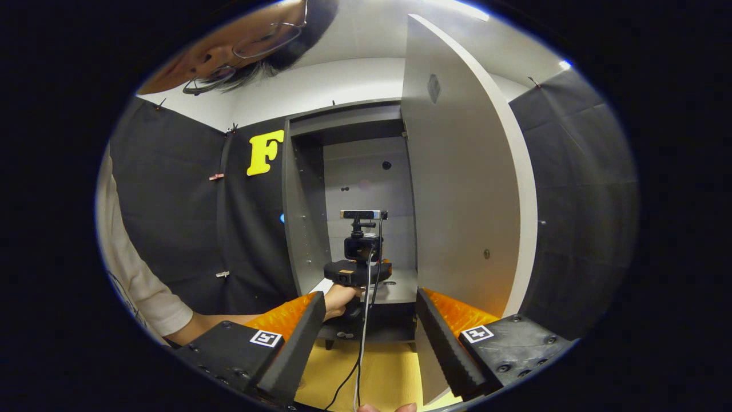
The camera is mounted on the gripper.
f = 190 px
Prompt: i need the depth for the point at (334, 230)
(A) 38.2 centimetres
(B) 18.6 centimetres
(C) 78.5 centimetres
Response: C

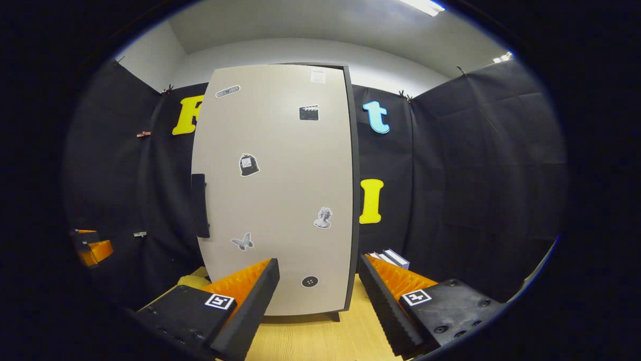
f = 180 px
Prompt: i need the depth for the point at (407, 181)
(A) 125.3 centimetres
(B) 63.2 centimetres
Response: A

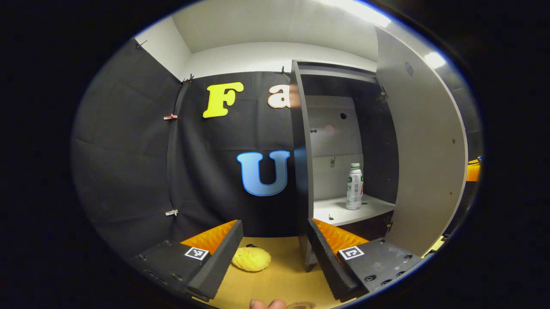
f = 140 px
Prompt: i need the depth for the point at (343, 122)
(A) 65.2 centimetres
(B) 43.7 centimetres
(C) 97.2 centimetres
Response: A

